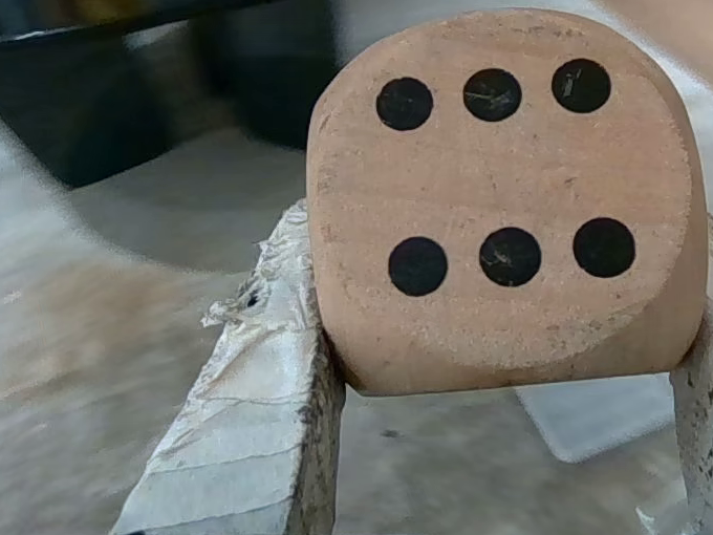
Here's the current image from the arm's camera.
I want to know how far the surface at (620, 503) is from the camera.
Answer:
Roughly 70.9 cm.
I want to know how far the surface at (104, 144) is from the camera.
Answer:
Roughly 130.1 cm.
I want to know how far the surface at (227, 271) is from the camera.
Answer:
Roughly 109.6 cm.
I want to know how far the surface at (319, 60) is from the camera.
Answer:
Roughly 110.6 cm.
I want to know how far the surface at (131, 55) is from the camera.
Answer:
Roughly 121.9 cm.
